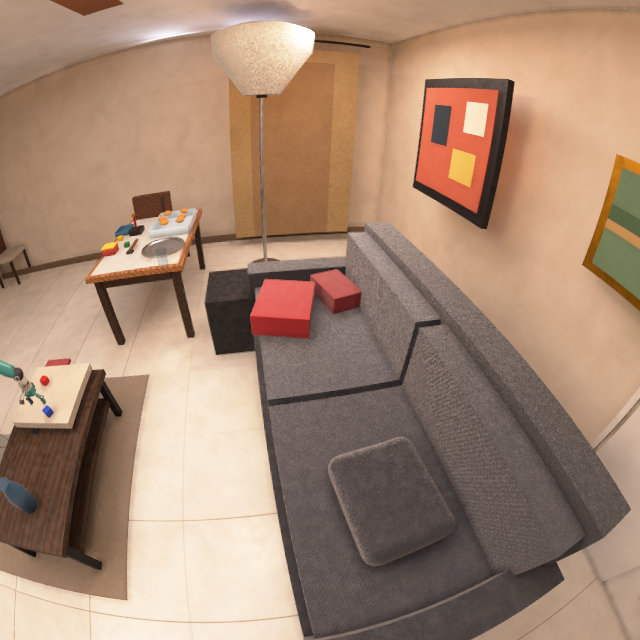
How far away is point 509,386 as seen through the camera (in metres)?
0.997

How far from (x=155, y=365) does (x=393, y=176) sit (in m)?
3.703

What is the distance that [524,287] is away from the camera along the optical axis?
209.3 cm

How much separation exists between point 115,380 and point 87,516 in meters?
1.228

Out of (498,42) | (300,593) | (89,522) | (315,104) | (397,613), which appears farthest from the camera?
(315,104)

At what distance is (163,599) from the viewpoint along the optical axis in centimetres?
103.4

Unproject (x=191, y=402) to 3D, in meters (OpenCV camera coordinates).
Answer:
(-0.926, 0.595, 2.117)

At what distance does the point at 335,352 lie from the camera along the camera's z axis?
176.6cm

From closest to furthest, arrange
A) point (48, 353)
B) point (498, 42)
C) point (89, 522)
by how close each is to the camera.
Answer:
point (89, 522) < point (498, 42) < point (48, 353)

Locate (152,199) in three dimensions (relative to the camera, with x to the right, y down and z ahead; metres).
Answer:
(-1.848, -1.330, 3.009)

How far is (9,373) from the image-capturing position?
103.2cm

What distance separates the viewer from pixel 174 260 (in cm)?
226.3

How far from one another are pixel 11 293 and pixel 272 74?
469.7 centimetres

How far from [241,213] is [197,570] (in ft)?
12.532

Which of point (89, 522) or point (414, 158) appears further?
point (414, 158)

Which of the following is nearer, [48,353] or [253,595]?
[253,595]

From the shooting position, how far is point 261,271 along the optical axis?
2.229 meters

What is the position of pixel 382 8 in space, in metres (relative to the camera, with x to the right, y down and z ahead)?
(0.575, -2.866, 1.888)

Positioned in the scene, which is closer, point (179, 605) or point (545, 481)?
point (545, 481)

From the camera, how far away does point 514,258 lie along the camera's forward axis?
7.081 feet

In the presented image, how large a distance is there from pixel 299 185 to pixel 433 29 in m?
2.577

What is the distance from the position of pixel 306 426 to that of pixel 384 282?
84.9cm

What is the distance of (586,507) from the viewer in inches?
23.21
